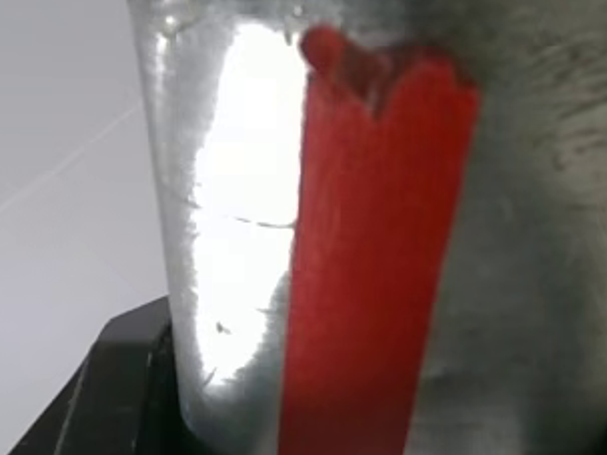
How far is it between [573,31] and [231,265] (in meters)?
0.029

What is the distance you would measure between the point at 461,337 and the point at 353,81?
20 mm

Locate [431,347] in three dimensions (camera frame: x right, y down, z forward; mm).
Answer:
(9, 9, 59)

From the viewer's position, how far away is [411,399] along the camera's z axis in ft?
0.199

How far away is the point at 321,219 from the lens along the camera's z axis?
5.6 centimetres

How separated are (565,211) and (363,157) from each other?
0.049 feet

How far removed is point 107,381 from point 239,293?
0.021 meters

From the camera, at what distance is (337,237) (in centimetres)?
5.6

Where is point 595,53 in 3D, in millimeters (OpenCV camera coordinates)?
(20, -12, 55)

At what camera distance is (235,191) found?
5.7 centimetres

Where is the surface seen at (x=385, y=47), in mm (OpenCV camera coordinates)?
(5, -12, 54)

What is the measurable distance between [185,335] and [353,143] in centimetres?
2.4

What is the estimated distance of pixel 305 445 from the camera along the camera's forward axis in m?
0.064

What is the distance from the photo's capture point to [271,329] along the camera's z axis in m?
0.060

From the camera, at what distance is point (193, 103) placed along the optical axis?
0.189 ft

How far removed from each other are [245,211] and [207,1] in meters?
0.015

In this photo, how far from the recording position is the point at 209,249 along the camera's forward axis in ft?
0.198

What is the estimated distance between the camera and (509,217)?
0.056 meters
